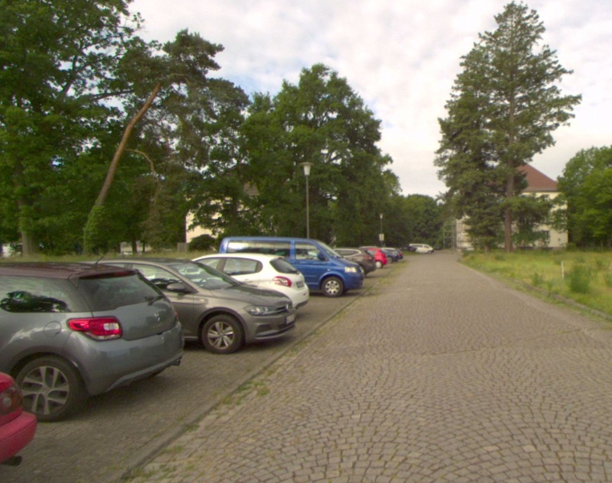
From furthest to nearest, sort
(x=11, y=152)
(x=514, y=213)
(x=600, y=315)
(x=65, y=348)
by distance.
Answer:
(x=514, y=213)
(x=11, y=152)
(x=600, y=315)
(x=65, y=348)

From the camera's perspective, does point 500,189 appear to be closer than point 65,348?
No

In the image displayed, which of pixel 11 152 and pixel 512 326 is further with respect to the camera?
pixel 11 152

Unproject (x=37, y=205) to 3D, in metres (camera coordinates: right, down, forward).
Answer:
(-18.93, -2.62, 41.65)

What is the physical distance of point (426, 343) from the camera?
7637 mm

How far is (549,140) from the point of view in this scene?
46312mm

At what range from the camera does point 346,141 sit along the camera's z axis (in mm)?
67597

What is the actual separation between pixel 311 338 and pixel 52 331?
5060mm

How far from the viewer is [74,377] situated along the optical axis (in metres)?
4.95

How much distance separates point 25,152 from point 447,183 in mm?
43316

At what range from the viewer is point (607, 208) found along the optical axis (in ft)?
172

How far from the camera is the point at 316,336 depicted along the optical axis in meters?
9.77

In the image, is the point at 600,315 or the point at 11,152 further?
the point at 11,152

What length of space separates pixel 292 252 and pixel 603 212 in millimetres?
53263

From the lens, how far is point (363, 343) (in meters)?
8.32

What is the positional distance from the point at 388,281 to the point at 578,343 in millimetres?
16399

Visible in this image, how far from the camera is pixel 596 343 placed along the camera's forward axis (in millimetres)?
6865

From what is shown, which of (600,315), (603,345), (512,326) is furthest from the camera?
(600,315)

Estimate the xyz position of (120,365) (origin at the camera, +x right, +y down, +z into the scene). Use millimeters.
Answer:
(-1705, 1217, 5237)

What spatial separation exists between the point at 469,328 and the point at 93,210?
126ft

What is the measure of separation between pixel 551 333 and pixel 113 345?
678 centimetres

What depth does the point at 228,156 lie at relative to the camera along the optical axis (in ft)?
185

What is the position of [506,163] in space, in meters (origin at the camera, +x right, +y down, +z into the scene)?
(22.53, -8.89, 49.75)
